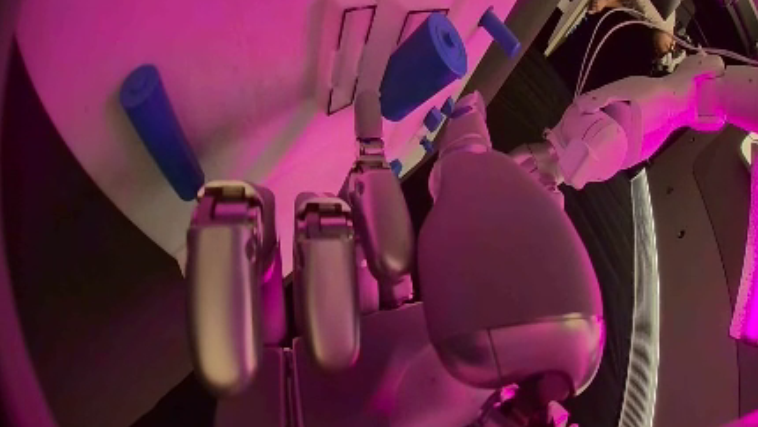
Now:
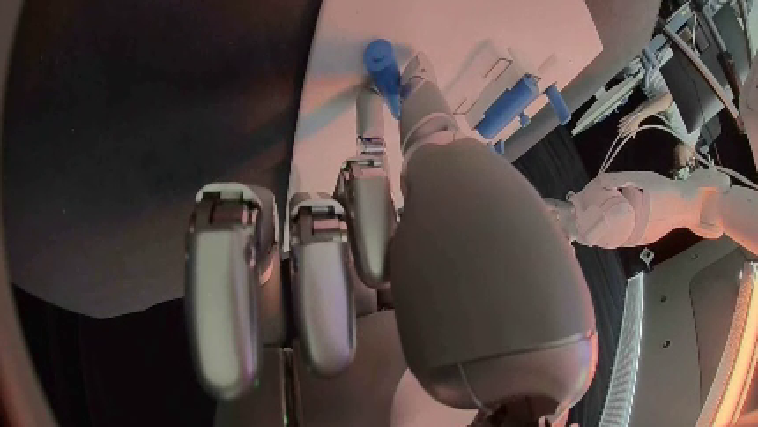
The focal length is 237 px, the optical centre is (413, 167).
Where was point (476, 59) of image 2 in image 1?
[324, 30]
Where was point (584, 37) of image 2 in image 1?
out of view
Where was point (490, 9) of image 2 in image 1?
out of view
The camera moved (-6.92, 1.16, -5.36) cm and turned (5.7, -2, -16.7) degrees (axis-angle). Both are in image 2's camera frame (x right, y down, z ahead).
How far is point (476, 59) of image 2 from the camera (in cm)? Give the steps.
Same point in image 1: (324, 30)
Lens distortion: too large to triangulate
Estimated depth ~ 16.1 cm
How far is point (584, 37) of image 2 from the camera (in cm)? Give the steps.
Same point in image 1: out of view, so can't triangulate
Estimated depth ~ 21.9 cm
